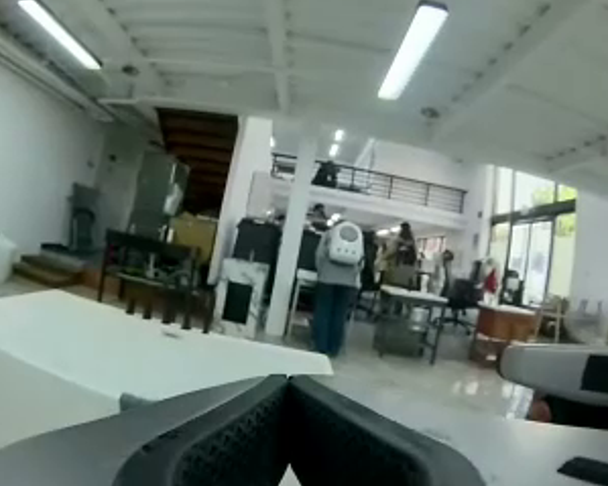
What's the spatial distance between the surface at (403, 135) and the tub seen at (92, 348)? Use cm. Answer in a sentence.
I'd say 383 centimetres.
Find the real distance, not the image one, between the surface at (543, 88) and the surface at (487, 151). Use cm. Tell me briefly.
approx 142 centimetres
Estimate, in the real 3D scene, the distance from the surface at (344, 55) to the surface at (255, 135). Use cm. Tell me briefly.
Just about 214 centimetres.
